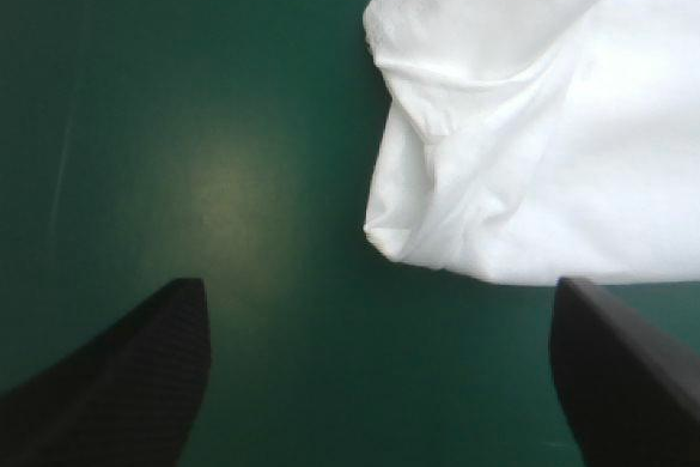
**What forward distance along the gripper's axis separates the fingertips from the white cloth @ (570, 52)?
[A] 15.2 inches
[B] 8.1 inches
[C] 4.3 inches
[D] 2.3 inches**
[C] 4.3 inches

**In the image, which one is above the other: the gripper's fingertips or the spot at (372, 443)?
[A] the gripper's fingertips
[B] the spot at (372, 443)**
[A] the gripper's fingertips

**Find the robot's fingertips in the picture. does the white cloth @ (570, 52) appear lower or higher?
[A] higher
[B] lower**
[A] higher

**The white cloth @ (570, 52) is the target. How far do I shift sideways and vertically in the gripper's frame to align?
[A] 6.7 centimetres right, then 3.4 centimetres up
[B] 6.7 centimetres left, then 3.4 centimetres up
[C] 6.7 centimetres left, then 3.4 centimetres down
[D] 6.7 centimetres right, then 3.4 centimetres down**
[A] 6.7 centimetres right, then 3.4 centimetres up

